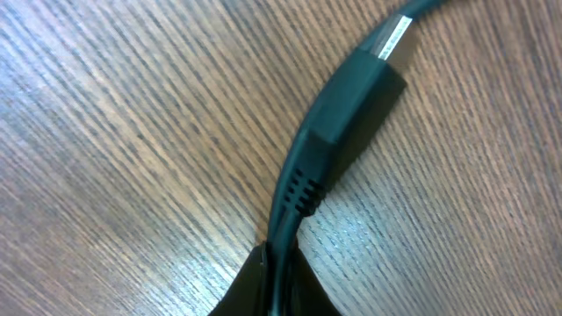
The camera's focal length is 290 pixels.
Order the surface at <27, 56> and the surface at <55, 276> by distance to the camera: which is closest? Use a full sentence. Between the surface at <27, 56> and the surface at <55, 276>, the one more in the foreground is the surface at <27, 56>.
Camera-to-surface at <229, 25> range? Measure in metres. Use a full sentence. Looking through the camera, the surface at <229, 25> is about 0.072 m away.
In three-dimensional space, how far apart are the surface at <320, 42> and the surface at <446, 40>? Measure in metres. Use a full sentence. The surface at <320, 42> and the surface at <446, 40> sit about 0.034 m from each other.
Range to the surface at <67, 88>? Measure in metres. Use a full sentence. From the lens, the surface at <67, 88> is about 0.076 m away.
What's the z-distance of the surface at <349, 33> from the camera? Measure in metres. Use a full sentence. In camera coordinates, the surface at <349, 33> has a depth of 0.074 m.
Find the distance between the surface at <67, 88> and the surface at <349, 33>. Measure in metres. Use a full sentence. The Euclidean distance from the surface at <67, 88> to the surface at <349, 33> measures 0.077 m.
